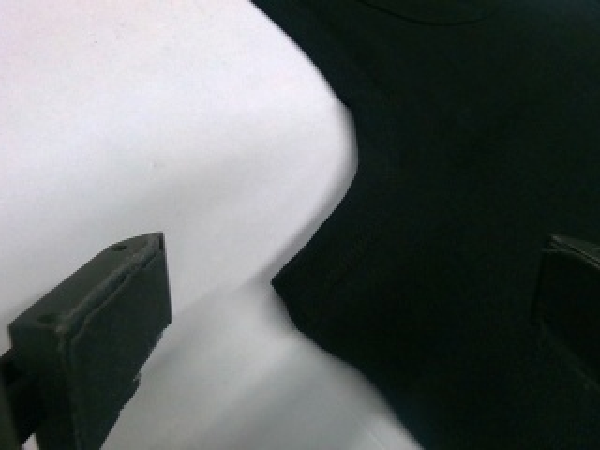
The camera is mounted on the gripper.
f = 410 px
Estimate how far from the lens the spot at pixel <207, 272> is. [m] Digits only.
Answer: 0.120
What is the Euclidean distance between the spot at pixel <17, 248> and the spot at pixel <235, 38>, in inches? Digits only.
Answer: 4.6
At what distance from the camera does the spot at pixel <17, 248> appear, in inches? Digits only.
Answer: 4.4
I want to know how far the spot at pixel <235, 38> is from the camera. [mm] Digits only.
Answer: 174
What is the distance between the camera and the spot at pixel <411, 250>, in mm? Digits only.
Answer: 134
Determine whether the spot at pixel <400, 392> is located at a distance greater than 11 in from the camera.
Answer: No
